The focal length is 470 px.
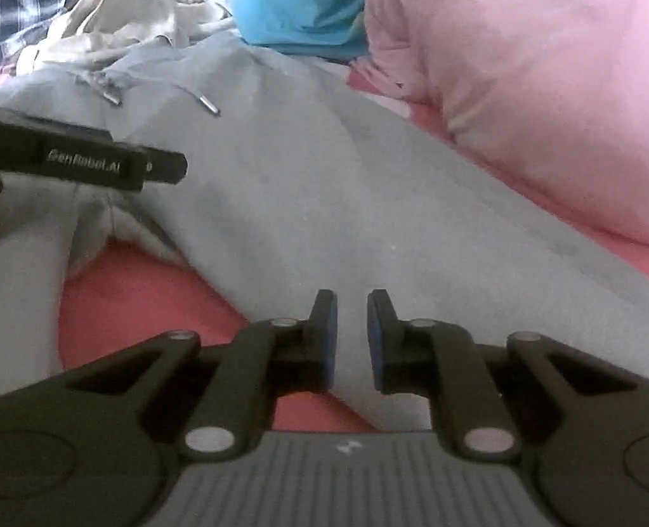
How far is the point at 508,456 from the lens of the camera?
0.055 metres

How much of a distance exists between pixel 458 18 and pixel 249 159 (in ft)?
0.632

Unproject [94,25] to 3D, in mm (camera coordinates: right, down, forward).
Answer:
(-287, -280, 472)

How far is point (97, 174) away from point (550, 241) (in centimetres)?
26.8

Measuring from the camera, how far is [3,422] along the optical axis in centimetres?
5.7

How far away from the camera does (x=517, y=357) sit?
3.20 inches

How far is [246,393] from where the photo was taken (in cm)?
7.2

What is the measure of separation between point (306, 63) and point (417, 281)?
0.925ft

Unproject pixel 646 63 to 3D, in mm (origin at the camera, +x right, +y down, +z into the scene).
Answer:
(193, -115, 215)

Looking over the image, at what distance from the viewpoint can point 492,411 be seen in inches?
2.56

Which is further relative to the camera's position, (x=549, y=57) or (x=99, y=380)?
(x=549, y=57)

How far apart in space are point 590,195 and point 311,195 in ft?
0.622

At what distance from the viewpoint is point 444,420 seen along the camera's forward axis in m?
0.066

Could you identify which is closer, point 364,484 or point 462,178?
point 364,484

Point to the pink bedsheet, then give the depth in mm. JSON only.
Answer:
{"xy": [131, 296], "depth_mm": 245}

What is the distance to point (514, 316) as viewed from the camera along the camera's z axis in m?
0.244

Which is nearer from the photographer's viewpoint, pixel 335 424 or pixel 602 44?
pixel 335 424

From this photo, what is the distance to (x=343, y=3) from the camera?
382 millimetres
